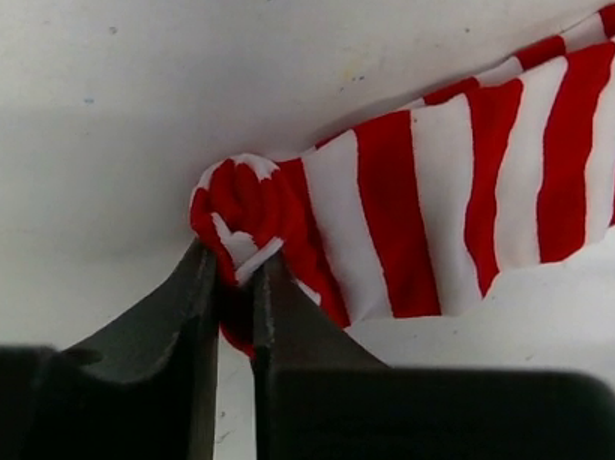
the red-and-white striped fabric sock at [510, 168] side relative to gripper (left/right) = Right
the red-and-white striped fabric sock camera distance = 7.0 inches
